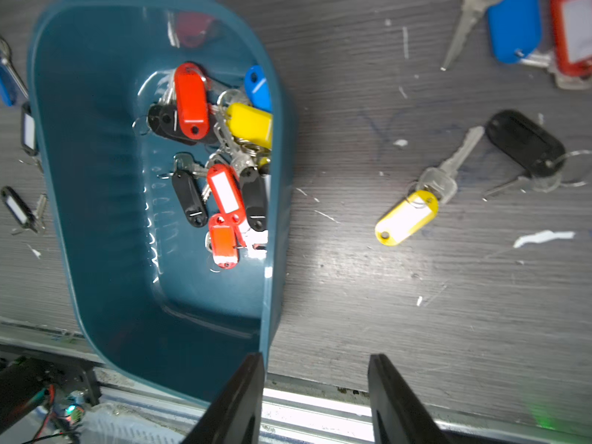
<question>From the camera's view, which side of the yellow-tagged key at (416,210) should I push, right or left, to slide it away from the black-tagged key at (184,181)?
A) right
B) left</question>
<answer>B</answer>
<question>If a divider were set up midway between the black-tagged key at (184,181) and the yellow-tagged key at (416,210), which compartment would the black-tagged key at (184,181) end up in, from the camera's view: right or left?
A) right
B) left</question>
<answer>B</answer>
